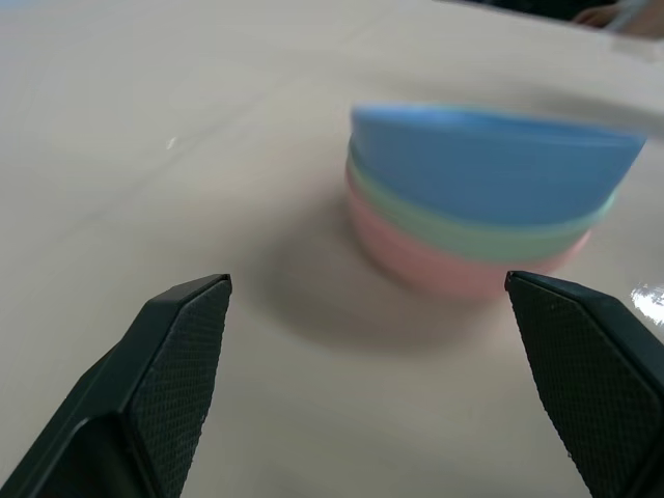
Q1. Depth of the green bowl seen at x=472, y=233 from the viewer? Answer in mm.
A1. 178 mm

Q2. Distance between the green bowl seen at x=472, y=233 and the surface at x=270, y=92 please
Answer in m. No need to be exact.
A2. 0.29 m

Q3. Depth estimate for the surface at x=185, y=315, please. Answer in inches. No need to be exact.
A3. 3 in

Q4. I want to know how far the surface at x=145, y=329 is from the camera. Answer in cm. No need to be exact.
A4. 7 cm

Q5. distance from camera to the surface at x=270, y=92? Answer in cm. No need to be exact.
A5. 40 cm

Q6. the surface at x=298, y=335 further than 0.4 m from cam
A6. no

